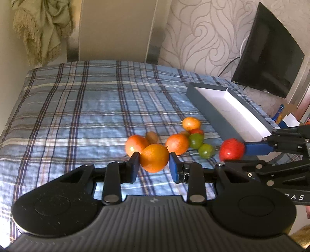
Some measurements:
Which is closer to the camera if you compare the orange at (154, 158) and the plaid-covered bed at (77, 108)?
The orange
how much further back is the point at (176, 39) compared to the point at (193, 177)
517 millimetres
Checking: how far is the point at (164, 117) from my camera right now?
326 millimetres
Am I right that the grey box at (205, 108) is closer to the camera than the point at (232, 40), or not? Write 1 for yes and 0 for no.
1
